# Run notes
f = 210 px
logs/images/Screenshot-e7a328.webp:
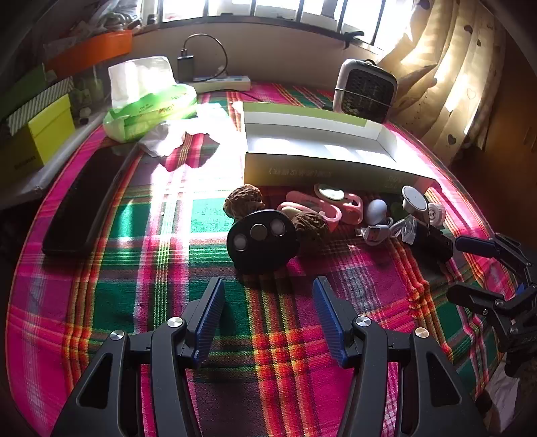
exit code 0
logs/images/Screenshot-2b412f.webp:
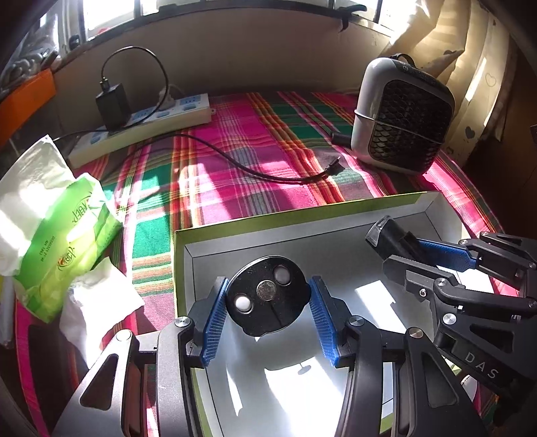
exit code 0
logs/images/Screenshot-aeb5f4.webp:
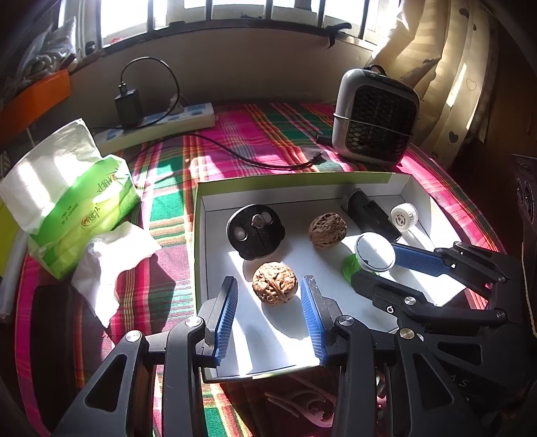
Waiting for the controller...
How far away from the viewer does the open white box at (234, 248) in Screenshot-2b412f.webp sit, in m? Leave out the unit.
0.147
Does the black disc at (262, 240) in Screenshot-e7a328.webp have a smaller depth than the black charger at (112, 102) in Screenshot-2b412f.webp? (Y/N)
Y.
